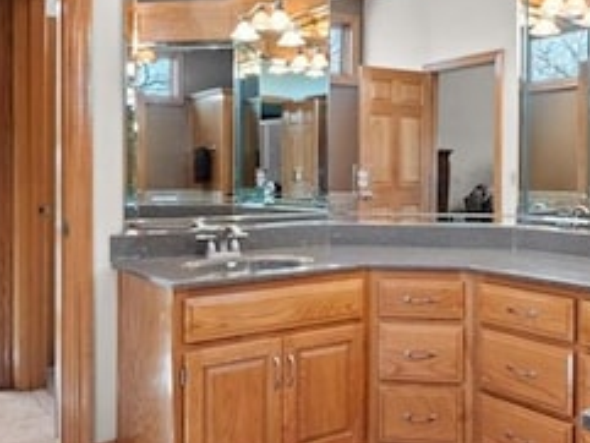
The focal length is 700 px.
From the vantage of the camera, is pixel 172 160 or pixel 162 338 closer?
pixel 162 338

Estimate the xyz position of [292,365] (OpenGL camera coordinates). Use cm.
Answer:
(0, -51, -257)

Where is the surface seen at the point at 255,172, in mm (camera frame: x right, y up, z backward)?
(-163, 226, -3166)

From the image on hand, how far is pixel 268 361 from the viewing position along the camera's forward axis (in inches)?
98.9

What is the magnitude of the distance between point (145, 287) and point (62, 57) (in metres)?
0.92

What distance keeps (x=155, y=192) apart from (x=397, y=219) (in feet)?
3.58

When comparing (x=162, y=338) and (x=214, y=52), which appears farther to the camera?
(x=214, y=52)

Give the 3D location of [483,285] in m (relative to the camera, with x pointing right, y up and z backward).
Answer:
(0.72, -0.24, -2.62)

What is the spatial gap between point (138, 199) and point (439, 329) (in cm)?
128

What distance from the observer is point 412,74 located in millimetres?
3163

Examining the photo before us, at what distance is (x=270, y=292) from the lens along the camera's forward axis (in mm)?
2494

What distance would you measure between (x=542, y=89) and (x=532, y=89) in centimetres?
4

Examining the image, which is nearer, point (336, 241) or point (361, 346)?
point (361, 346)

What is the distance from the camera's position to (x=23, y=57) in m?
3.66

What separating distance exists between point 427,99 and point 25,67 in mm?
2055

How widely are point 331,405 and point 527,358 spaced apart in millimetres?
738

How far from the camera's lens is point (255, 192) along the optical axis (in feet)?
10.4

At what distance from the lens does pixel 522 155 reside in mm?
3034

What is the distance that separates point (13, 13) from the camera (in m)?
3.64

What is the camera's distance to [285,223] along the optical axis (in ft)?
10.4

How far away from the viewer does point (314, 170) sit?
324 cm
